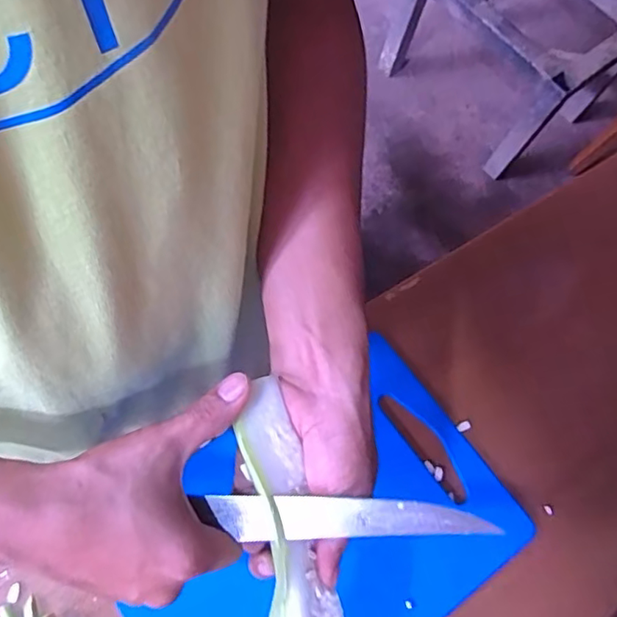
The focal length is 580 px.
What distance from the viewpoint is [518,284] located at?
65.0cm

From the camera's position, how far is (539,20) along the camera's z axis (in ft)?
6.64

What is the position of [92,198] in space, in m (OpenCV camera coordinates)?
(-0.084, -0.043, 0.219)

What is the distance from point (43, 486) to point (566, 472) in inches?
19.06

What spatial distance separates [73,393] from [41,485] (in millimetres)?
49

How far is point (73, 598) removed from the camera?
47.9 centimetres

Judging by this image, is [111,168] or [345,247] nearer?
[111,168]

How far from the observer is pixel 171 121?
0.22 m

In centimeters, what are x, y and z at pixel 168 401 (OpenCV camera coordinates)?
(-9.7, 6.5, 39.7)

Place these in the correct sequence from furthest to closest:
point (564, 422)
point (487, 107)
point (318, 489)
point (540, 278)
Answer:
point (487, 107) → point (540, 278) → point (564, 422) → point (318, 489)

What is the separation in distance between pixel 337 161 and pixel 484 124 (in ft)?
5.48

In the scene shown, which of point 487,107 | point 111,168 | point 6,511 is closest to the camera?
point 111,168

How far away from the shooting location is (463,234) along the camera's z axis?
5.348 ft

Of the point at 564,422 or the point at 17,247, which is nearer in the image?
the point at 17,247

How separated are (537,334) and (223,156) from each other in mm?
478

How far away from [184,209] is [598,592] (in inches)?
19.90

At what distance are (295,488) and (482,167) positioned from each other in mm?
1517

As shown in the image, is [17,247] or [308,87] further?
[308,87]

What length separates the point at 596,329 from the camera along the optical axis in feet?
2.13

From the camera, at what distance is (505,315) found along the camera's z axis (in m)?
0.63

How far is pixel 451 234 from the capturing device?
5.329 feet

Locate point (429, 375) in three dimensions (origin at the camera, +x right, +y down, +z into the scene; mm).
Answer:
(119, 67, 595)

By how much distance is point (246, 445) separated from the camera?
1.064ft
